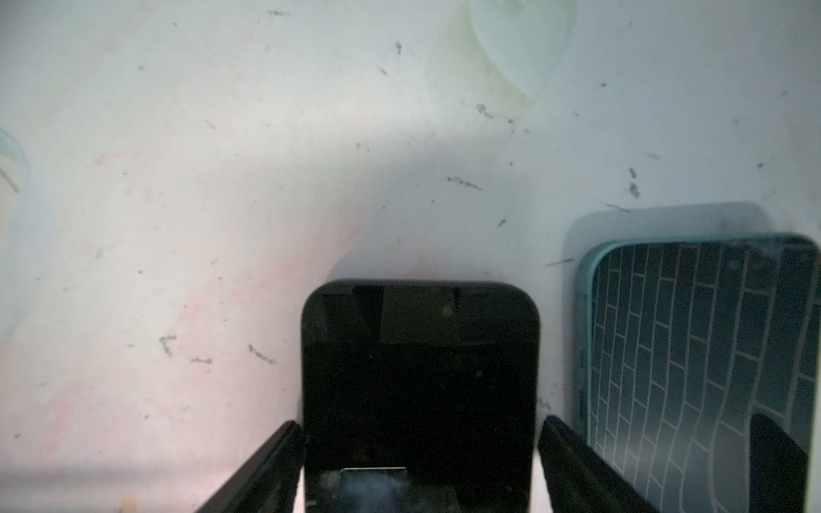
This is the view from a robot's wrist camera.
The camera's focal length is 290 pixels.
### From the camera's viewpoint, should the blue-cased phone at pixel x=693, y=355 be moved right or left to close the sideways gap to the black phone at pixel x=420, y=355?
Left.

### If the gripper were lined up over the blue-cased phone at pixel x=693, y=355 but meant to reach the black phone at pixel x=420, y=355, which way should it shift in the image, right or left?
Left.

